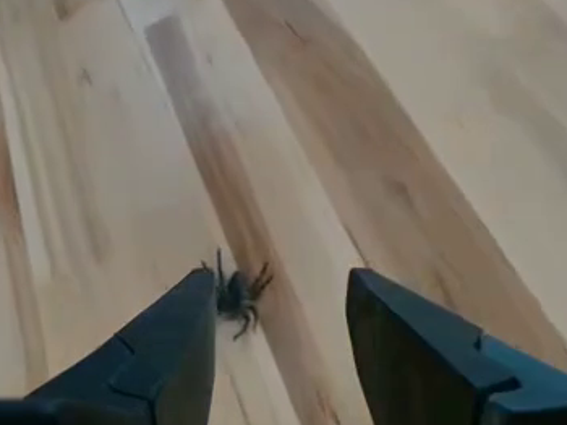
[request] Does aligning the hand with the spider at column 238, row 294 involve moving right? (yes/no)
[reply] no
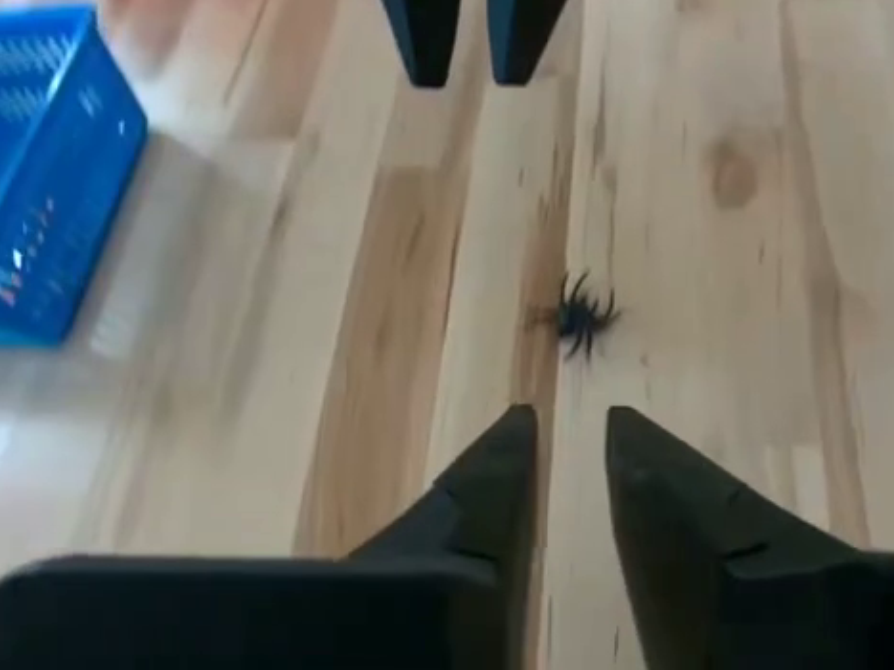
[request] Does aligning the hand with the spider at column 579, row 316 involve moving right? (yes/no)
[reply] yes
